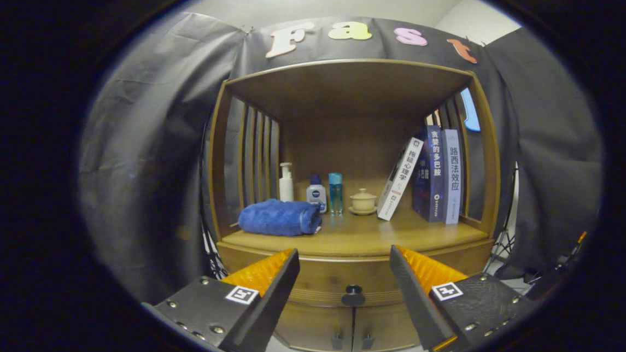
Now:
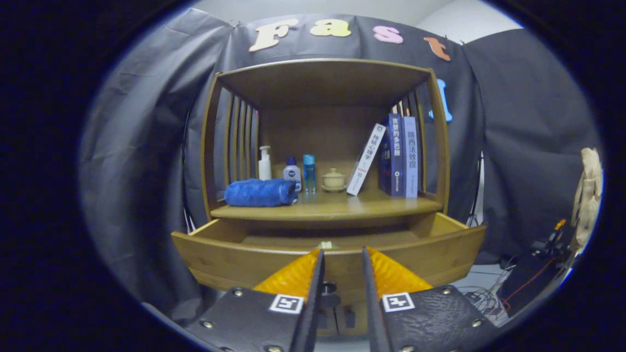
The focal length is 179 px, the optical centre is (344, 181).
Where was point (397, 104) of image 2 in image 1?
[432, 113]
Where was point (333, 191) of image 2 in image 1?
[362, 214]
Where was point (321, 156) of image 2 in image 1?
[349, 173]
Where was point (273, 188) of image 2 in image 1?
[292, 216]
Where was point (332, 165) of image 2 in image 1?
[361, 184]
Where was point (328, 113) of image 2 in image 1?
[357, 125]
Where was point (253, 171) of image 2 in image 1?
[274, 190]
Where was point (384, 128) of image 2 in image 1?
[421, 143]
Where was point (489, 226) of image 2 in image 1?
[520, 241]
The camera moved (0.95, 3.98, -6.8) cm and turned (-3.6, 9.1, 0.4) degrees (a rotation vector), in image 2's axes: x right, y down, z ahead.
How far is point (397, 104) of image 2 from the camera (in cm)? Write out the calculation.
In image 1: (432, 113)
Lens distortion: too large to triangulate
Depth ≈ 60.3 cm
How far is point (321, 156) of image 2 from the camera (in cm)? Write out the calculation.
In image 1: (349, 173)
Lens distortion: small
Corrected for the turn = (349, 173) rotated by (3.6, -9.1, -0.4) degrees = (320, 162)
Disparity in y = 162 - 156 = 6 px, too small to triangulate
Depth ≈ 68.0 cm
